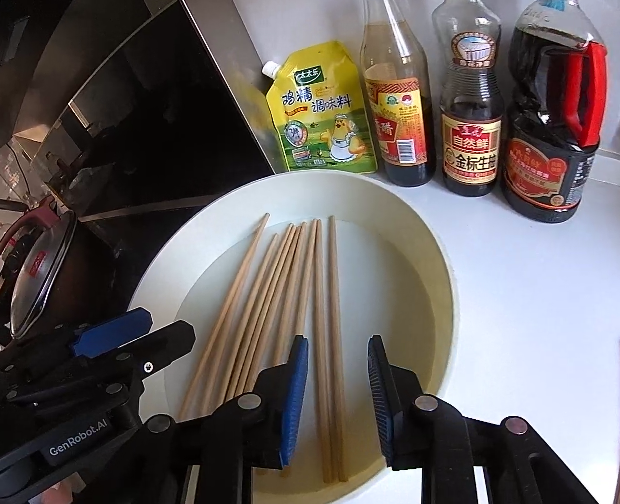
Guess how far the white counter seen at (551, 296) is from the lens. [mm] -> about 197mm
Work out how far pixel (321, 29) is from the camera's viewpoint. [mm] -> about 270mm
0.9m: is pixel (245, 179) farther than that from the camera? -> no
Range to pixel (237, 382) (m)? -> about 0.223m
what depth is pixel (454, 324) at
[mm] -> about 143mm
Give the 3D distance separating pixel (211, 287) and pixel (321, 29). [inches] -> about 12.5in
